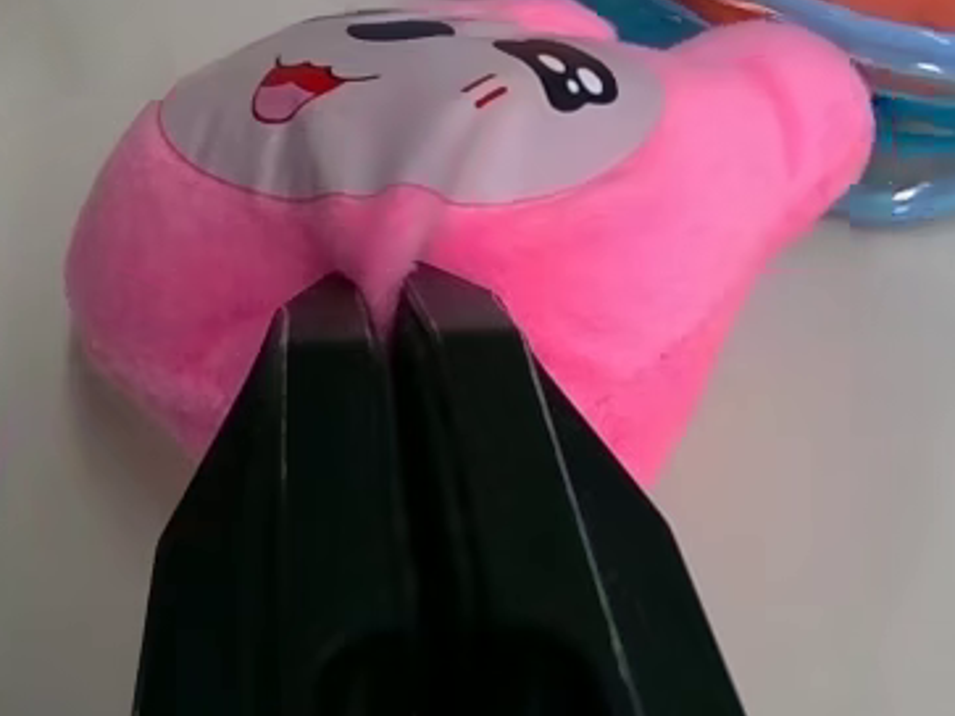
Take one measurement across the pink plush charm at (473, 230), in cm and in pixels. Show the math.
Physical span ≈ 8.4 cm
Opposite edges: (89, 205), (774, 250)
Apparent span = √((774 − 89)² + (250 − 205)²) = 686 px
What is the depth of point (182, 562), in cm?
6.2
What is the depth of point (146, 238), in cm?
11.8
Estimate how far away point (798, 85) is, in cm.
13.5
